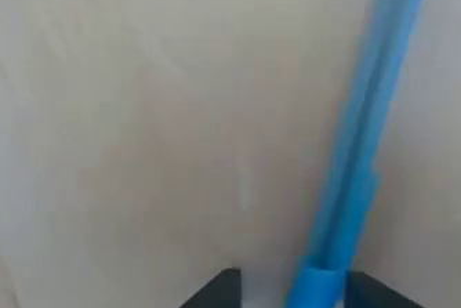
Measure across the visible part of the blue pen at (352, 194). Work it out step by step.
True size ≈ 1.1 cm
Edge pixels: (325, 186), (371, 200)
Size in the image = √((371 − 325)² + (200 − 186)²) = 48 px
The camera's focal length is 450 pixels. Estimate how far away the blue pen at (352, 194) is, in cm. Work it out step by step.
Distance from the camera = focal length × true size ÷ size in the image = 450 × 1.1 ÷ 48 = 10.3 cm
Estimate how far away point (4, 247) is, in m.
0.112
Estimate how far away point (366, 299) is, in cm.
8.7
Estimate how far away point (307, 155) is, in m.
0.101
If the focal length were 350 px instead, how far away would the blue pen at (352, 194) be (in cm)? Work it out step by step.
Distance from the camera = focal length × true size ÷ size in the image = 350 × 1.1 ÷ 48 = 8.0 cm
